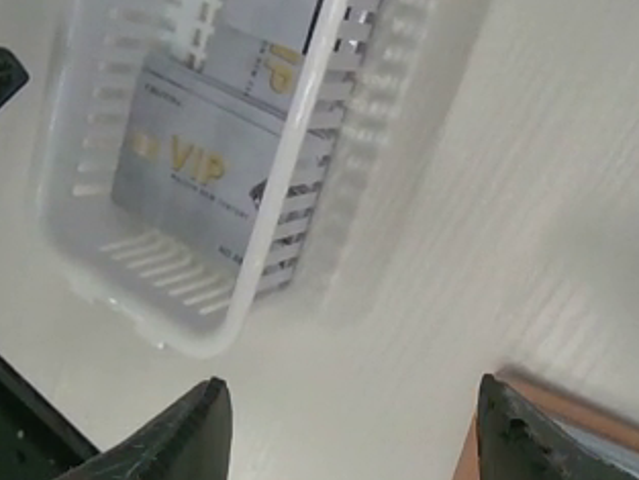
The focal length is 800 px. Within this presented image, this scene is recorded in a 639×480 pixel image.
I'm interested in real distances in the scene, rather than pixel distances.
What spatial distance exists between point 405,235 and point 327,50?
2.71 inches

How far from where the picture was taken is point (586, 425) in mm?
234

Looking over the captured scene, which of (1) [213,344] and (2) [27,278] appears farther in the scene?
(2) [27,278]

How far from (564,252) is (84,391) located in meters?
0.224

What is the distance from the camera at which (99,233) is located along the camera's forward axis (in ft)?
1.011

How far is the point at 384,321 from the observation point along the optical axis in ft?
0.892

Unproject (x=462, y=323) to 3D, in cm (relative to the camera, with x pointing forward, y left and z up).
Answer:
(25.7, -4.7, -2.7)

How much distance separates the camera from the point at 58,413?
1.227 ft

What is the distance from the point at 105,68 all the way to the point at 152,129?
27 millimetres

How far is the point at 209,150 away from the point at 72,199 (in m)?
0.055

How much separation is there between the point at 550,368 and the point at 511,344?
1.4cm

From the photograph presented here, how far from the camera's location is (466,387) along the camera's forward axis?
258 mm

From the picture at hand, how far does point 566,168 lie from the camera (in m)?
0.234

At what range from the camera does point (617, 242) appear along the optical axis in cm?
22.8

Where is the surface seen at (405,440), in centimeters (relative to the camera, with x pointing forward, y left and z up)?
(27.3, -3.0, -7.0)

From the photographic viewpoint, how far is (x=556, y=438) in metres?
0.109

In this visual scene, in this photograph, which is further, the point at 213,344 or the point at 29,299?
the point at 29,299

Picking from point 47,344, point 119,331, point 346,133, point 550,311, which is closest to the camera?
point 550,311

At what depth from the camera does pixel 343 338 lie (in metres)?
0.282

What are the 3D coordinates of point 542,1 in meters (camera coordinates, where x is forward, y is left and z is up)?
(0.232, -0.065, 0.069)

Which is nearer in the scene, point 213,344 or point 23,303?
point 213,344

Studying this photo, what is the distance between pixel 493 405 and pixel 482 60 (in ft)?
0.465

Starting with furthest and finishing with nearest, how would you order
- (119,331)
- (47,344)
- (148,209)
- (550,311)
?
(47,344), (119,331), (148,209), (550,311)
